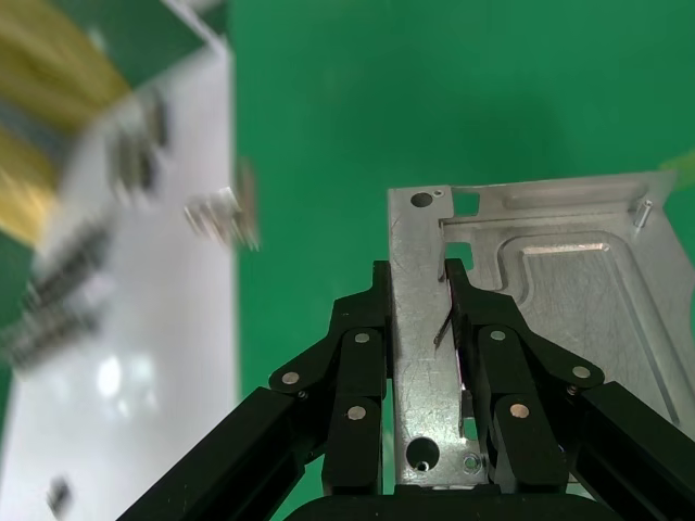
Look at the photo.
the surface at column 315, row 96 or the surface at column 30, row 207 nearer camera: surface at column 315, row 96
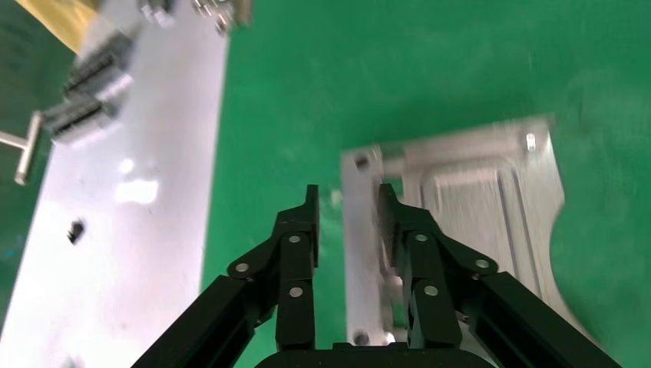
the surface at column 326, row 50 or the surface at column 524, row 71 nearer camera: surface at column 524, row 71
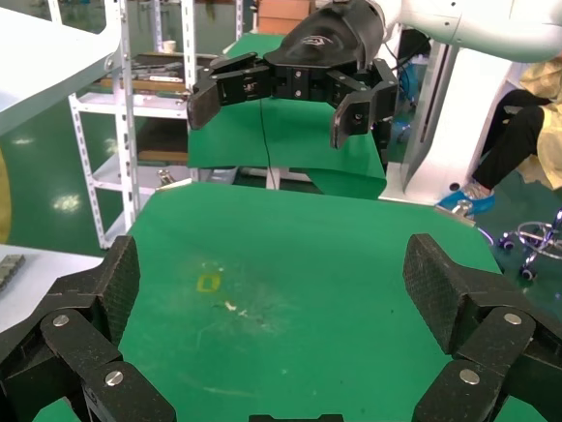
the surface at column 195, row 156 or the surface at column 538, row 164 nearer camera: surface at column 195, row 156
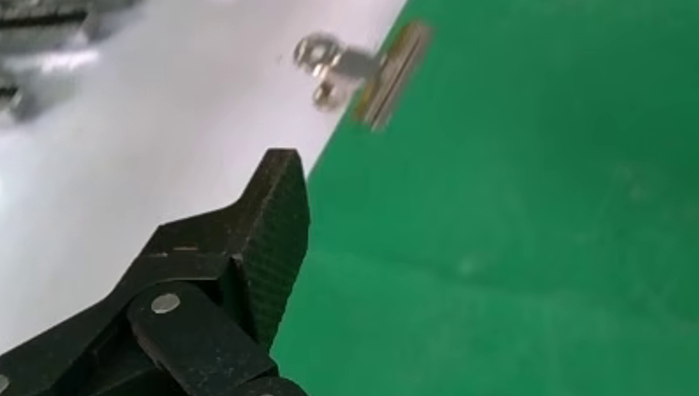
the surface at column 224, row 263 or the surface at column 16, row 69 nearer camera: surface at column 224, row 263
